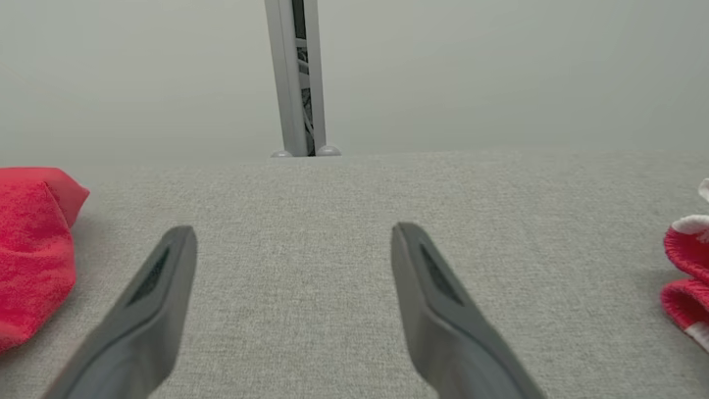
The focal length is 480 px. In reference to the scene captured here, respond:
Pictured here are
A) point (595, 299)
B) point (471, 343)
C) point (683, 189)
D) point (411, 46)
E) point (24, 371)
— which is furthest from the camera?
point (411, 46)

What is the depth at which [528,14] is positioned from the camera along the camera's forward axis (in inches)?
25.50

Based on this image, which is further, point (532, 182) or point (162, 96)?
point (162, 96)

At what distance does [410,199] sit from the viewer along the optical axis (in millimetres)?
360

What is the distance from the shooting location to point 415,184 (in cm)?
38.0

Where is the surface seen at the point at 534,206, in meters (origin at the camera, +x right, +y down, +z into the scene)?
(0.122, 0.005, 0.352)

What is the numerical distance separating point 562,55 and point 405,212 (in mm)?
453

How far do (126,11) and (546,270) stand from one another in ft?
2.003

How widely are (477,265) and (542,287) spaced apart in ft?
0.117

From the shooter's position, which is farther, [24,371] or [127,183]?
[127,183]

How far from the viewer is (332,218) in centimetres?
33.7

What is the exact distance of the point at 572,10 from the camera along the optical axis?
0.646 m

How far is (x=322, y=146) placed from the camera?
2.453 ft

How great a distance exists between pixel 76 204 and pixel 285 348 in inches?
6.38

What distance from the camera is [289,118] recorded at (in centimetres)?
72.0

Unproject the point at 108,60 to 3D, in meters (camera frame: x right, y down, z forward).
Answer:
(-0.354, -0.201, 0.653)

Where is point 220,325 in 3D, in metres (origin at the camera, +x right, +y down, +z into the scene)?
(-0.070, 0.066, 0.246)

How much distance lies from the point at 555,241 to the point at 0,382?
0.317m

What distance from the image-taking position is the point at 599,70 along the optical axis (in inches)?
26.97

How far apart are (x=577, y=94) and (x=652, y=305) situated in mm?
501

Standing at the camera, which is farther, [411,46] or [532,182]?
[411,46]

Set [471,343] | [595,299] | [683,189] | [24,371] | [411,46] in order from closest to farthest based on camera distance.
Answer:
[471,343]
[24,371]
[595,299]
[683,189]
[411,46]

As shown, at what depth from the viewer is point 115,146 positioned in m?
0.722
